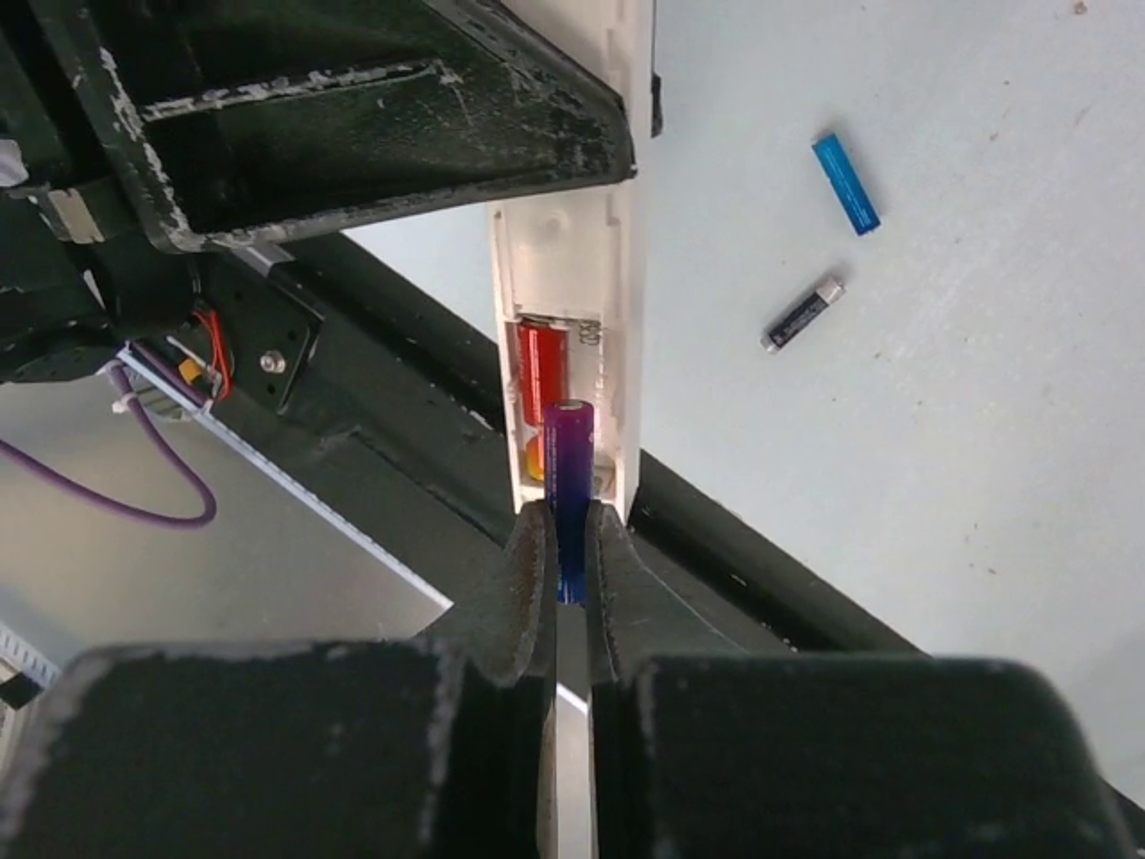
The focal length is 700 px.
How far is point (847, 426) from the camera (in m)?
0.33
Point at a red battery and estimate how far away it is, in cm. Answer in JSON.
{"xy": [542, 344], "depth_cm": 15.1}
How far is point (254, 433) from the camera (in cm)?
44.6
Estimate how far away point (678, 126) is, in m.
0.31
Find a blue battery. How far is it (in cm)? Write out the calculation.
Location: (829, 151)
Endpoints: (823, 139), (870, 229)
Apparent size = √((870 - 823)² + (229 - 139)²) = 102 px
True size ≈ 4.2 cm
Depth = focal length × true size / apparent size = 700 × 4.2 / 102 = 28.8 cm
